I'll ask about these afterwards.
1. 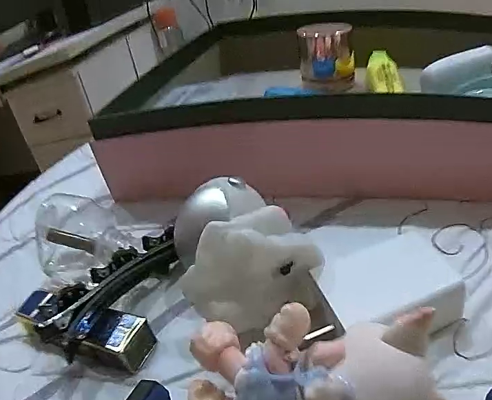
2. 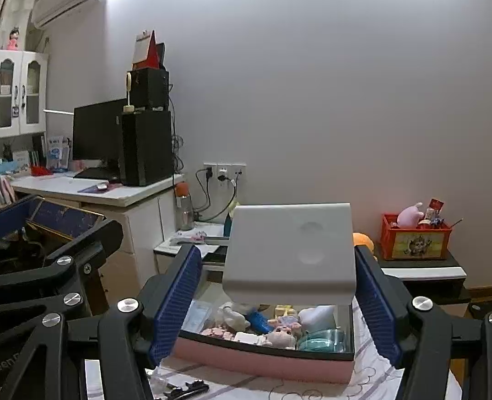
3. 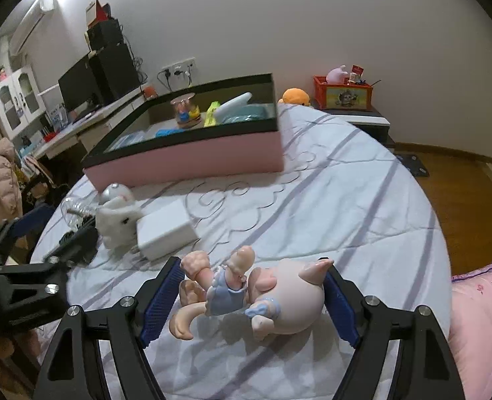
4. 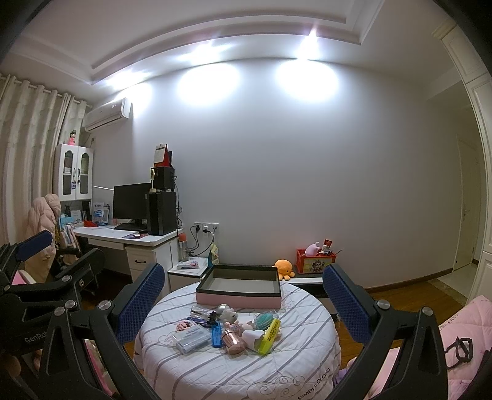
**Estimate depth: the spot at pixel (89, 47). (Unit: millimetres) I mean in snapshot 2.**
1608 millimeters

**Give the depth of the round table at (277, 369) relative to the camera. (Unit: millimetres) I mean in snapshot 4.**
288 millimeters

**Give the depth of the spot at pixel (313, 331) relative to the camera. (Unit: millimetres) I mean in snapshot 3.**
96 millimeters

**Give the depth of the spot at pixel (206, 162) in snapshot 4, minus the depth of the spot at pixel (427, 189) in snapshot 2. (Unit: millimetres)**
485 millimeters

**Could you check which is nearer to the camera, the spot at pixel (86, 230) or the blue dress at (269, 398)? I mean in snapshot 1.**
The blue dress at (269, 398)

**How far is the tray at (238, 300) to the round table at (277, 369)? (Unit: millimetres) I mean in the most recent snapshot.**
282 millimeters

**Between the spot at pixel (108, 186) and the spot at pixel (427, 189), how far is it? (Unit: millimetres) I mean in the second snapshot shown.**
1610 millimeters

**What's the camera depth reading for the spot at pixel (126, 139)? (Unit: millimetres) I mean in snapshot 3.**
283 millimeters

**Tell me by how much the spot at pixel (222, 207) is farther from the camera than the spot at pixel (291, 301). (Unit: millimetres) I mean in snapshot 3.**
103 millimeters

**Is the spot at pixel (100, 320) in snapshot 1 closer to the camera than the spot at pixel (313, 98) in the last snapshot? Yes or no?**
Yes

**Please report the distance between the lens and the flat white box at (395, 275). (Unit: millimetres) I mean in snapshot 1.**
145 millimeters

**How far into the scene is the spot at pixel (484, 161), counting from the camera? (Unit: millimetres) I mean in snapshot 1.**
184 millimeters

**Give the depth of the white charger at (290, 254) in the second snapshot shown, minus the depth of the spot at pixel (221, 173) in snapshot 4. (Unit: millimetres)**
-1601 millimeters

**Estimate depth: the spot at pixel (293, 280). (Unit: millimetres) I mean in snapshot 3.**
85 millimeters

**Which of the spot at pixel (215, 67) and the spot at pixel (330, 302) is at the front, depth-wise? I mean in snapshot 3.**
The spot at pixel (330, 302)

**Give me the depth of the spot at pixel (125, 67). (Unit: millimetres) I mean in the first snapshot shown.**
1174 millimeters

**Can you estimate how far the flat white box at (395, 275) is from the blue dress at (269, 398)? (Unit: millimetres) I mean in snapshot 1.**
68 millimeters

